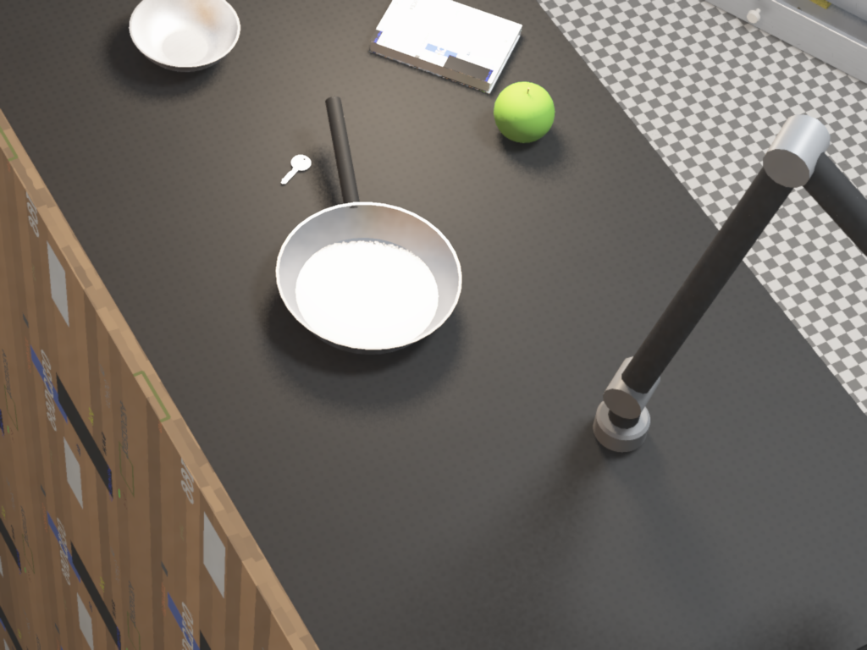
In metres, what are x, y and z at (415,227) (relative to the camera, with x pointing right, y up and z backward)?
(-0.024, 0.129, -2.872)

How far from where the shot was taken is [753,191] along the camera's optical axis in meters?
2.298

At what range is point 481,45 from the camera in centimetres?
309.8

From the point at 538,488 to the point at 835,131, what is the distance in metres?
1.890

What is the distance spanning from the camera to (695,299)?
2.459 metres

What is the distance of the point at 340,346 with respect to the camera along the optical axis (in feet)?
9.029

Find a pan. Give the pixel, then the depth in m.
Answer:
(367, 267), 2.862 m

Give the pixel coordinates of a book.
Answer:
(446, 41)

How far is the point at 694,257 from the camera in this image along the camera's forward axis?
292.7 cm

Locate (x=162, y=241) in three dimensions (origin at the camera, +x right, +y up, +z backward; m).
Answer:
(-0.357, 0.110, -2.862)

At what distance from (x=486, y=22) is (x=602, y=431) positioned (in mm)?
717

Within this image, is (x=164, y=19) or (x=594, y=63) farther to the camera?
(x=594, y=63)

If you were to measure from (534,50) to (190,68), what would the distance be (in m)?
0.501

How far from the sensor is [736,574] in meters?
2.637

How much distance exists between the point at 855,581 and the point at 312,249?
0.819 meters

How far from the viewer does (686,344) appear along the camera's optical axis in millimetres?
2839

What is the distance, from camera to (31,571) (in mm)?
2948

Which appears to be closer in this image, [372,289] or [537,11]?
[372,289]

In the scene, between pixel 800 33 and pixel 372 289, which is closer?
pixel 372 289
